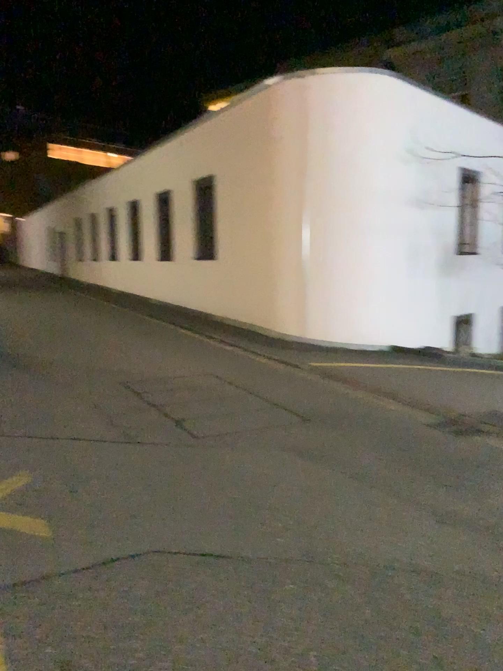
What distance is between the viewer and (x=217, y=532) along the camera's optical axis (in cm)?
310

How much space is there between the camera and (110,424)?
482 centimetres

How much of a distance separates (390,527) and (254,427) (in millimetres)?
1904

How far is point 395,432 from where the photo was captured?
4875 mm

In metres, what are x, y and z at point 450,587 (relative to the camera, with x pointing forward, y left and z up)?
(2.66, -0.95, -1.23)

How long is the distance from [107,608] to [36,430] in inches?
99.2

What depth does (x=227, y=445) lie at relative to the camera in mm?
4465

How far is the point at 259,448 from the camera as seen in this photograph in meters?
4.43

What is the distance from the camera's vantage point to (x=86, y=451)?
423cm

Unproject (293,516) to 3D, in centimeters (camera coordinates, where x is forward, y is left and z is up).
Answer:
(331, -25, -112)

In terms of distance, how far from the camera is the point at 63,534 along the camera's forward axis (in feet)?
9.93

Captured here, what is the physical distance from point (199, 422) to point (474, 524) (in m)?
2.48

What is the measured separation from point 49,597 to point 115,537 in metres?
0.55

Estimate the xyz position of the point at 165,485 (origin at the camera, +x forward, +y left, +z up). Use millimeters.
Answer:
(3686, 564, -1034)

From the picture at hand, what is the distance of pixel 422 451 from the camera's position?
4.44 meters

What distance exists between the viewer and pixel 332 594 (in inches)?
101

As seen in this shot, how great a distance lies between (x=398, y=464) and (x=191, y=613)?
7.31 ft
